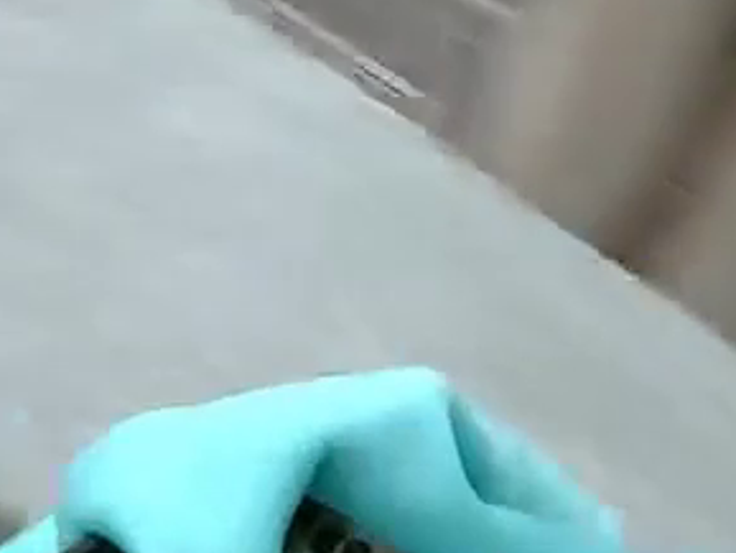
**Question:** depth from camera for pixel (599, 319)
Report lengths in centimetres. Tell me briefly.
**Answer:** From the lens, pixel (599, 319) is about 41.7 cm away.

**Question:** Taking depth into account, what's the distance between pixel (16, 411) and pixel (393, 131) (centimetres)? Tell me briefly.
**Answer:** distance from pixel (16, 411) to pixel (393, 131) is roughly 18.5 cm

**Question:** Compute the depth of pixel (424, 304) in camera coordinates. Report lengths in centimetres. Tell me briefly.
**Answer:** The depth of pixel (424, 304) is 41.5 cm.

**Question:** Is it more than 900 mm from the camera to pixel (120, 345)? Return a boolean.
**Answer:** false

